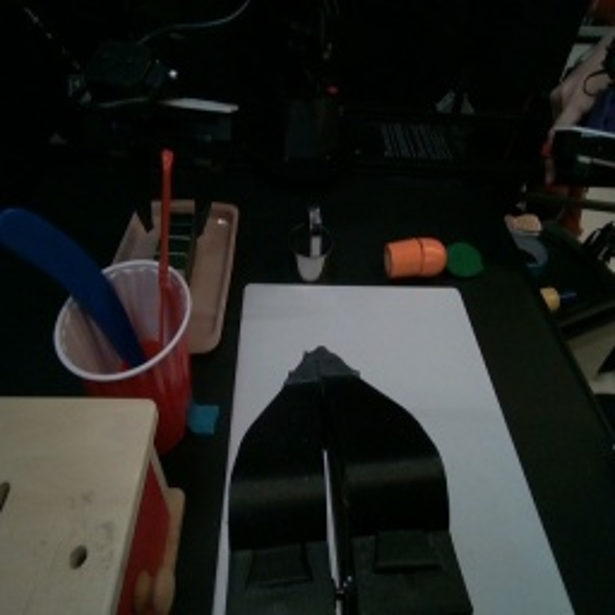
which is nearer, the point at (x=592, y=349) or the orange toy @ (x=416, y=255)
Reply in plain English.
The orange toy @ (x=416, y=255), it seems.

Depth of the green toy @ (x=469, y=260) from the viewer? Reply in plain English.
47.0 centimetres or so.

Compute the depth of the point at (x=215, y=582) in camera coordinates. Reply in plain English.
27.2 centimetres from the camera.

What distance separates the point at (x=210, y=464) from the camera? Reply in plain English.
The camera is 32.1 centimetres from the point at (x=210, y=464).

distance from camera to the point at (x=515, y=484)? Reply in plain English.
Maybe 32.2 centimetres.

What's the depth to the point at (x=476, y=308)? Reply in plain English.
Close to 43.9 centimetres.

